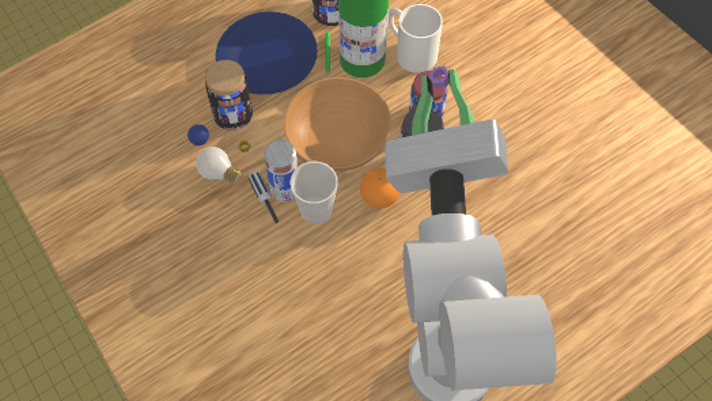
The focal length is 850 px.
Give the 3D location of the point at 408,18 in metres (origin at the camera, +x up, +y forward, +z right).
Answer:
(0.338, 1.584, 0.097)

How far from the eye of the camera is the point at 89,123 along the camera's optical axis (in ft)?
5.152

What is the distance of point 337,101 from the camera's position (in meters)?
1.572

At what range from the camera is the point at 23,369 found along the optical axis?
2.049 m

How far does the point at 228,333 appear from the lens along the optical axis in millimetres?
1392

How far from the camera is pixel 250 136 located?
1.558 metres

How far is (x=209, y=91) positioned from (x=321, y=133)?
0.728 feet

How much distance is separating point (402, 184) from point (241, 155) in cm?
48.8

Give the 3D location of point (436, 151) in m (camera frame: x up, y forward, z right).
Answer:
(0.063, 1.103, 0.102)

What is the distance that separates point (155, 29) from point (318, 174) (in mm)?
506

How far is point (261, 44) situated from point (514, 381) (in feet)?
3.033

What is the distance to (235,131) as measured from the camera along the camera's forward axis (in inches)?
61.55

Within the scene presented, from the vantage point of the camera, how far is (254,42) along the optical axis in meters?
1.649

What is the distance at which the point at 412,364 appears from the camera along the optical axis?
1.338 metres

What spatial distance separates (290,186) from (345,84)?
0.772 feet

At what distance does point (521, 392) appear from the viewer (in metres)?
1.358

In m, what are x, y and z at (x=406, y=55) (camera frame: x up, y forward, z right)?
(0.269, 1.583, 0.094)
